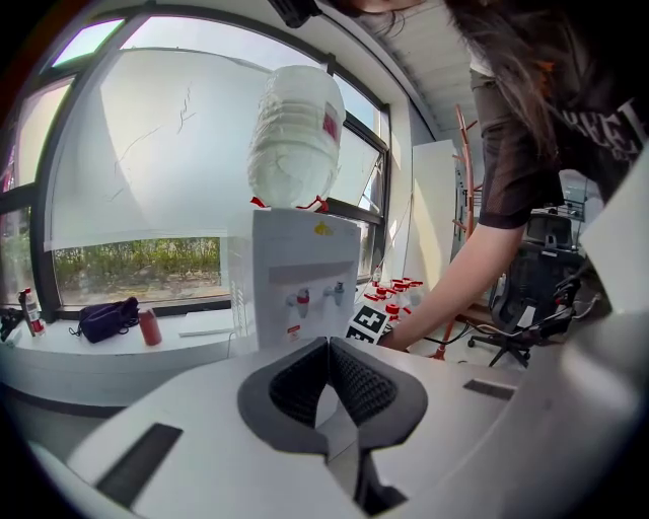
The 3D distance between point 378,140 and point 254,301 comes to 184.9 cm.
Looking through the camera, the dispenser at pixel 303,274 is about 31.0 cm away.
With point 254,301 set to zero depth, point 222,137 sits at 37.1 cm.
The distance between the lens and point 430,179 is 118.6 cm.
